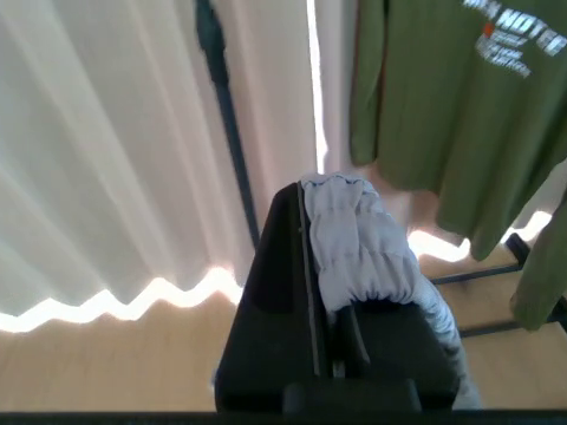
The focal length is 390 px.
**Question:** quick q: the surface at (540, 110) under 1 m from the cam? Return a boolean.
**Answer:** true

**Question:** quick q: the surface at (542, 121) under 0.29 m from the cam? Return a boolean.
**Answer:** false

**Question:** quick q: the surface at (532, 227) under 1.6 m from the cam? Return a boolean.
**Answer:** true

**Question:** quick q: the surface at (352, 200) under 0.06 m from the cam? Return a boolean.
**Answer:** false

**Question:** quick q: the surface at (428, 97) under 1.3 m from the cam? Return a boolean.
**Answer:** true

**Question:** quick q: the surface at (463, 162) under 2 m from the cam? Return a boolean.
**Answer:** true

